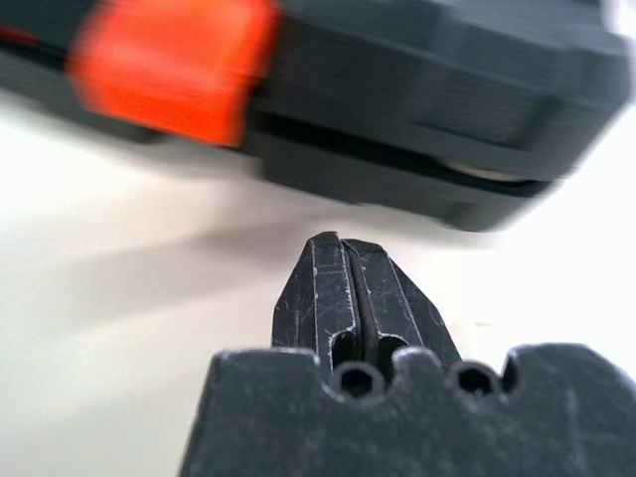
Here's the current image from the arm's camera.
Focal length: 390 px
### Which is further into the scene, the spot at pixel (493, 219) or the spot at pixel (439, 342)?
spot at pixel (493, 219)

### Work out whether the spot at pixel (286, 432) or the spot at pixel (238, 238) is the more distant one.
spot at pixel (238, 238)

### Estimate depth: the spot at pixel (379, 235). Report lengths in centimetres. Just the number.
12.9

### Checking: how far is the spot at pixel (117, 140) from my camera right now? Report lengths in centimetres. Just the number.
12.9

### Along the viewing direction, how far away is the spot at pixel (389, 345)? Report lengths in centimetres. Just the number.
6.2

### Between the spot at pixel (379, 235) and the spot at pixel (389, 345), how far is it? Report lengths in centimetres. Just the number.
7.1

